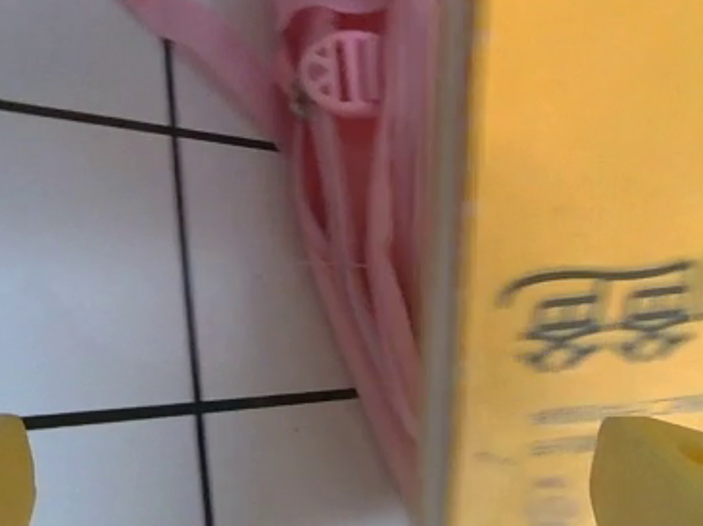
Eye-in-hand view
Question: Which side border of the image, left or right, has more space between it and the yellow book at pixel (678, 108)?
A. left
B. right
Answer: A

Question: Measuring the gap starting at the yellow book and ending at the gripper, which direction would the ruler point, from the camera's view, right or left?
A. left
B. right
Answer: A

